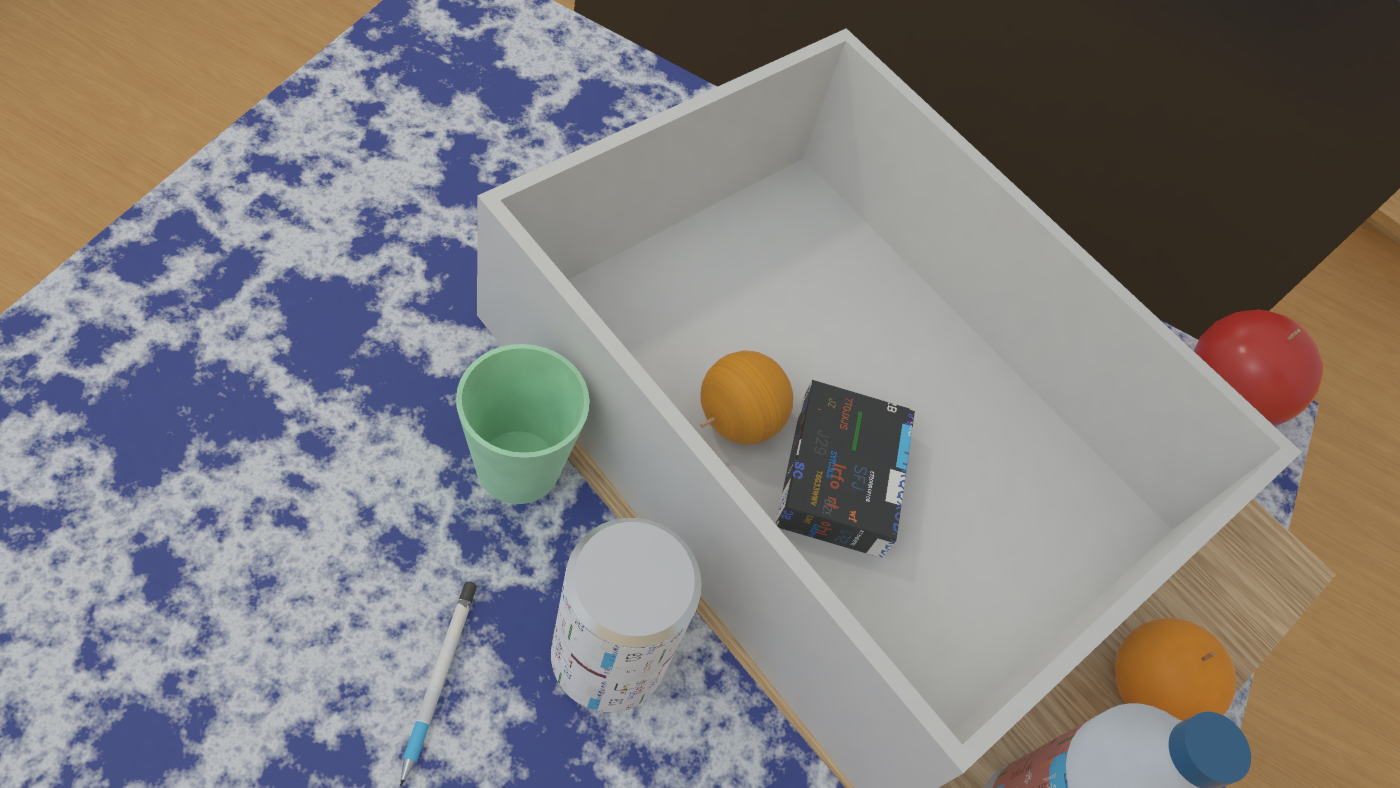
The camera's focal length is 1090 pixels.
Measure the can at (623, 612) to the cup at (521, 418), straight line. In cm, please. Roughly is fine. 20 centimetres
Is the spot at (739, 277) nearer than 100 centimetres to the camera or not? yes
What's the distance between the spot at (577, 216) and the box at (847, 469)? In cm, please. Roughly is fine. They're about 23 centimetres apart.
Give me the depth of the pen at (437, 679). In cm, please. Roughly is fine. Close to 59 centimetres.
Say how far the spot at (547, 238) is from the pen at (437, 679). In cm, please. Roughly is fine. My estimate is 28 centimetres.
